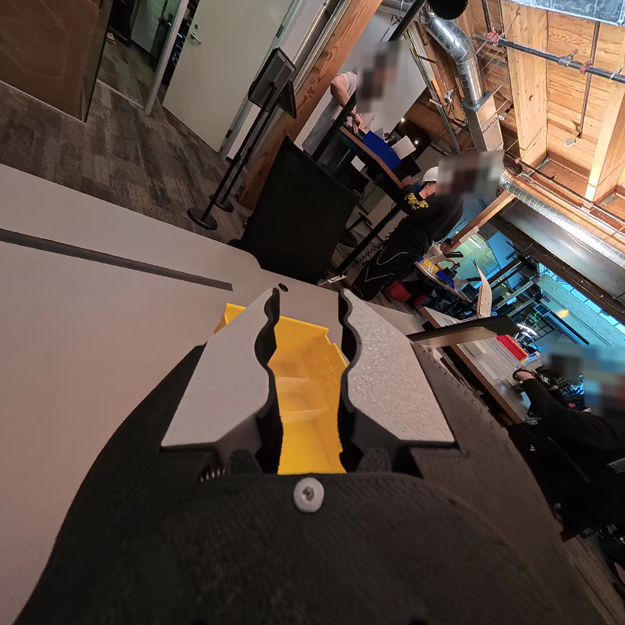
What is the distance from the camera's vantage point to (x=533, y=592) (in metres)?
0.04

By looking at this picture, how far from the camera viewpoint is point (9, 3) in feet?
4.92

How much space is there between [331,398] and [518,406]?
1.49 metres

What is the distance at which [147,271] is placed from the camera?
0.44 m

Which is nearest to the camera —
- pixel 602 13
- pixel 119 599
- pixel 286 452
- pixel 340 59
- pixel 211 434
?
pixel 119 599

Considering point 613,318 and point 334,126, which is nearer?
point 334,126

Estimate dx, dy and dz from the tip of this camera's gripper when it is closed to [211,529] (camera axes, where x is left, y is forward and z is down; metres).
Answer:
(0.016, -0.107, 0.051)

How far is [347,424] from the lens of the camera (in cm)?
7.3

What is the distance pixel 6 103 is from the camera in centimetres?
158.4

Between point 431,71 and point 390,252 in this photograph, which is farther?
point 431,71

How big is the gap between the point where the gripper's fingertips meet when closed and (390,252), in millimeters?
2506

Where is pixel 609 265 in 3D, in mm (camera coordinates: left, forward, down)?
(-4924, 4352, -775)

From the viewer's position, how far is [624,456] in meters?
1.14

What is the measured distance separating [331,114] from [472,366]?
2381mm

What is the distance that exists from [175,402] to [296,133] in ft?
10.29

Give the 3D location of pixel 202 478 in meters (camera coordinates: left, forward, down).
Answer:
(0.024, 0.058, 0.036)

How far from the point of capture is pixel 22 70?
1694 millimetres

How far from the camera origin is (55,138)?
1669 millimetres

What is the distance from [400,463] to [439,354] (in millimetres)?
1450

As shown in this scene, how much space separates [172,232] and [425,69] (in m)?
5.25

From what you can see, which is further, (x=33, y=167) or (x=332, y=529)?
(x=33, y=167)

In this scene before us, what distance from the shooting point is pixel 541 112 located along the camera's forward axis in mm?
3938

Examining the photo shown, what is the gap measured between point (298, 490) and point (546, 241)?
6.72m

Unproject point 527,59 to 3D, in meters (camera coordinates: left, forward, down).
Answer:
(-2.577, 3.138, -3.025)

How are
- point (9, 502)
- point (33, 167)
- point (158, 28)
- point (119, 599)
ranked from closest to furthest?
point (119, 599) < point (9, 502) < point (33, 167) < point (158, 28)

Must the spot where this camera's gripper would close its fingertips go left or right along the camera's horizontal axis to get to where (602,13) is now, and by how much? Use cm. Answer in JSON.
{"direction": "right", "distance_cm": 178.1}

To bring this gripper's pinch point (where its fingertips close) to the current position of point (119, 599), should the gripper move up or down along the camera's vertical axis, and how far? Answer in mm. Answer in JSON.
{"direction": "down", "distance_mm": 56}
